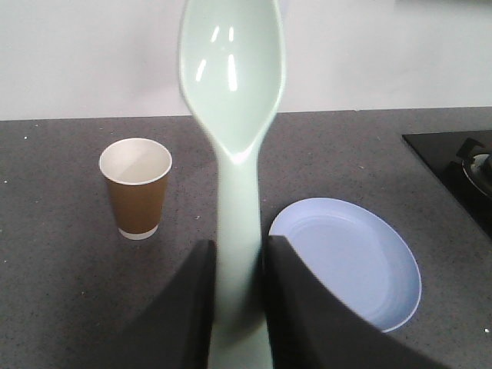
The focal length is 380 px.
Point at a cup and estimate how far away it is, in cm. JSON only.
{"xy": [134, 164], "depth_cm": 54.0}
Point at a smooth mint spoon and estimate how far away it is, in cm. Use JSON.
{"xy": [231, 45], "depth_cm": 12.9}
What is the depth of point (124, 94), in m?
0.733
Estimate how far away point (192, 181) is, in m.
0.660
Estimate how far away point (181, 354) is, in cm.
6.1
